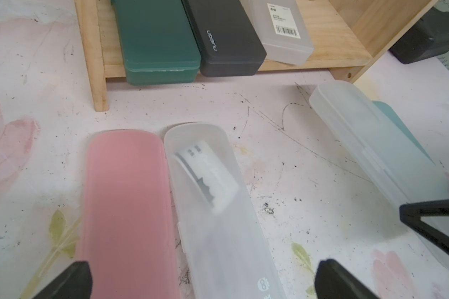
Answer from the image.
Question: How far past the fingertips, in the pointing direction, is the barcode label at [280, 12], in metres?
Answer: 0.27 metres

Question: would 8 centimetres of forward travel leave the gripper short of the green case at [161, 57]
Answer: yes

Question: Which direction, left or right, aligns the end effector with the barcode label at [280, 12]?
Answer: right

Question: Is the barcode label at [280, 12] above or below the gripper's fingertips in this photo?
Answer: above

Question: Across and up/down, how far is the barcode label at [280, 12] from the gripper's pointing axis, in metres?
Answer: right 0.09 metres and up 0.08 metres

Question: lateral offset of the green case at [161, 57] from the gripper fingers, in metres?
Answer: left 0.04 metres

